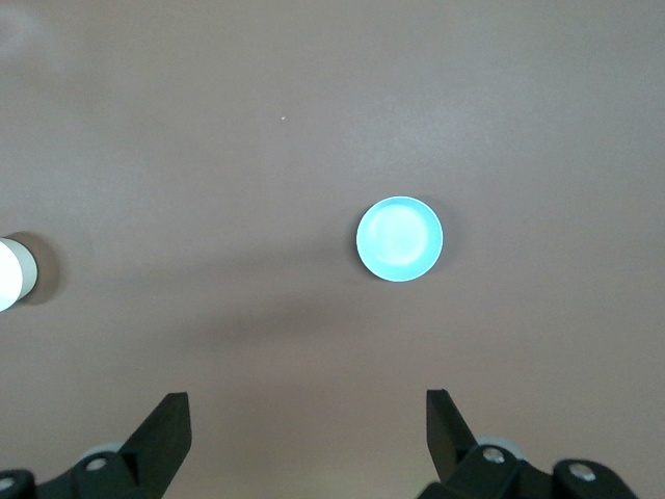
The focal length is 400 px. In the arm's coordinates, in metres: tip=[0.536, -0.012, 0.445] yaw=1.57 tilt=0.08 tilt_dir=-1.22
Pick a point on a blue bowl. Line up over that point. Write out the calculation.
Blue bowl: pixel (400, 237)
Spot straight below the gripper: (348, 247)
Gap right in the picture ≈ 0.077 m
Gap up in the picture ≈ 0.015 m
Picture right, in the arm's axes = (cos(yaw), sin(yaw)) = (cos(1.57), sin(1.57)) = (0.001, 1.000)
Picture up, in the arm's axes = (-sin(yaw), cos(yaw)) = (-1.000, 0.001)
Move = gap right × picture right + gap up × picture up = 0.077 × (0.001, 1.000) + 0.015 × (-1.000, 0.001) = (-0.015, 0.077) m
New position = tip + move = (0.536, -0.012) + (-0.015, 0.077) = (0.521, 0.065) m
Distance to move = √((-0.015)² + 0.077²) = 0.078 m
Lined up to begin with (within 0.02 m)? 0.078 ≥ 0.02, so no
